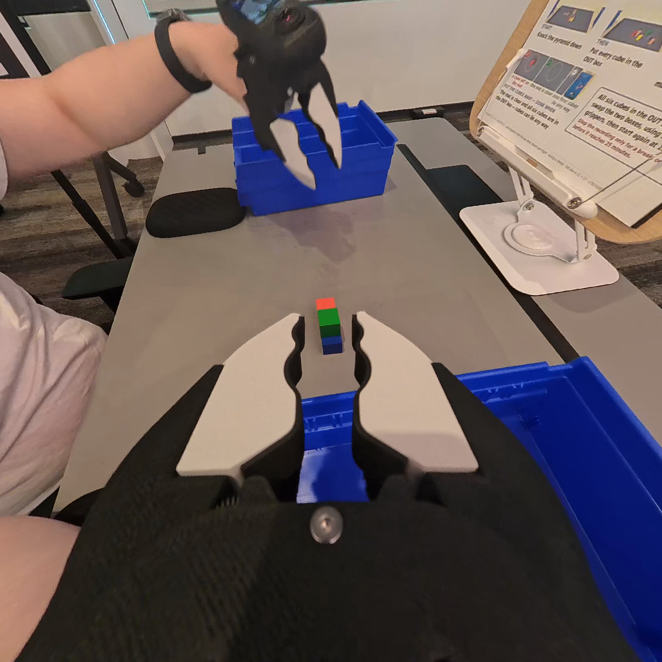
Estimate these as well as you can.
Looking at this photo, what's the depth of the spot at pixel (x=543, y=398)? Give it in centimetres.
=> Its depth is about 27 cm.
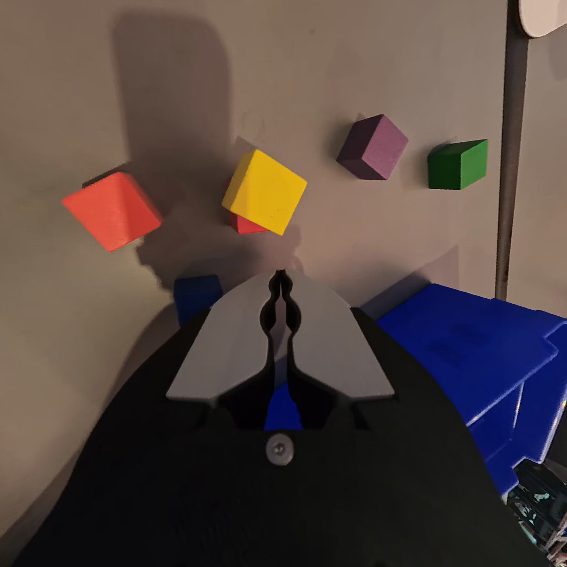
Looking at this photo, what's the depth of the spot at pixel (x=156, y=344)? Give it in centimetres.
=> Its depth is about 15 cm.
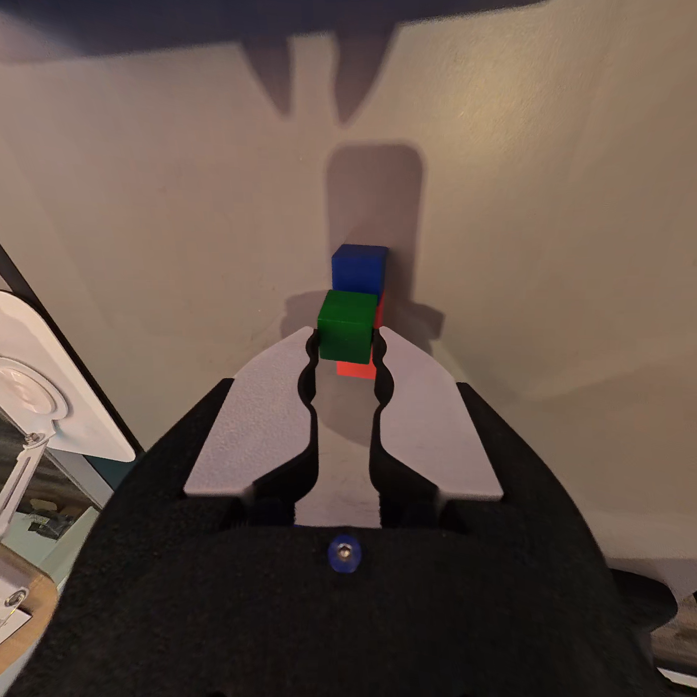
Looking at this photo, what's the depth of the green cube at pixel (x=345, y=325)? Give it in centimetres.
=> Its depth is about 13 cm.
